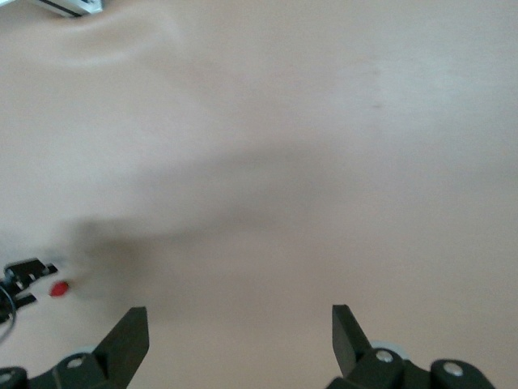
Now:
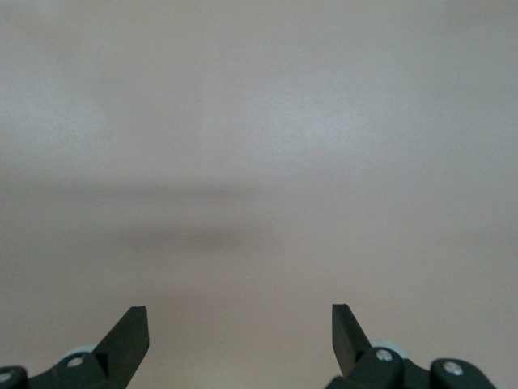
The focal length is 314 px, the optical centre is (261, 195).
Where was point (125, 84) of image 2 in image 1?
[279, 110]
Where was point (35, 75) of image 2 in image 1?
[182, 121]
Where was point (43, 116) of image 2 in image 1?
[196, 163]
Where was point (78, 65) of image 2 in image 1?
[225, 99]
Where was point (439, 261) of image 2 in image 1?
out of view
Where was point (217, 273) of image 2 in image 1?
[414, 310]
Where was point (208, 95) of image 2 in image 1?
[384, 101]
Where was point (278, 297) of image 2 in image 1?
[501, 334]
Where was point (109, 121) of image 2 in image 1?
[267, 155]
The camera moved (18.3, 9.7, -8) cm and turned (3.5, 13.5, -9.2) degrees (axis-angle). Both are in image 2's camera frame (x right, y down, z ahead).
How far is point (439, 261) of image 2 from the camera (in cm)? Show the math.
In image 1: out of view, so can't triangulate
Depth ~ 61.6 cm
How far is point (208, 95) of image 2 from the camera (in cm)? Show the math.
In image 1: (384, 101)
Lens distortion: small
Without the rotation = (384, 101) rotated by (-3.5, -13.5, 9.2) degrees = (314, 140)
Disparity in x = 314 - 208 = 106 px
Pixels from centre = 314 - 261 = 53 px
Depth = (focal length * move right - pixels from centre * move ahead) / disparity = (314 * 18.3 - 53 * (-8)) / 106 = (5746.2 - (-424)) / 106 = 6170.2 / 106 = 58.2 cm
